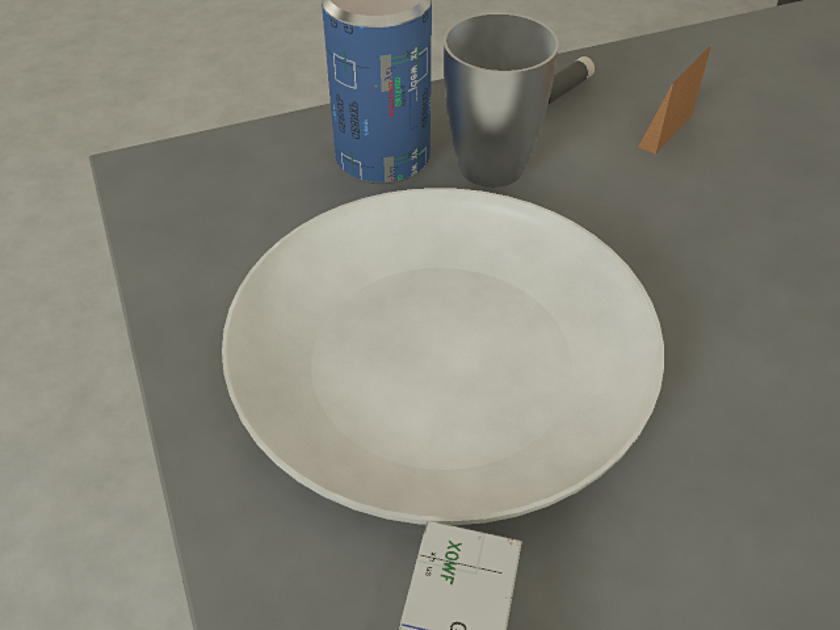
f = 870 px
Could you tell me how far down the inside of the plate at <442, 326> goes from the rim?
2.7 cm
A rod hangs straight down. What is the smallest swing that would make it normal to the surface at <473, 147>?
80 deg
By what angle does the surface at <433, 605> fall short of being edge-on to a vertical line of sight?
90 deg
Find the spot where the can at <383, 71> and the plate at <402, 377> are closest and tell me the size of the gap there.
4.0 cm
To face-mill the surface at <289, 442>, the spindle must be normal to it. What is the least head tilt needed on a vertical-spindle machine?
27 deg
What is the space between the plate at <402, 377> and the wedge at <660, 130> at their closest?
12.8 cm
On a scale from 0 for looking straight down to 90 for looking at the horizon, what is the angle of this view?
43 deg
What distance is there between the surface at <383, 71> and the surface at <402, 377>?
18.7 cm
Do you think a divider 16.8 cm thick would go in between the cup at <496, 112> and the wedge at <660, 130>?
no
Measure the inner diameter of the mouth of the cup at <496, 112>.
6.7 cm
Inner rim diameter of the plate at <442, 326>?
22.7 cm
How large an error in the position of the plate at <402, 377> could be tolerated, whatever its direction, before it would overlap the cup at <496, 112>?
3.3 cm
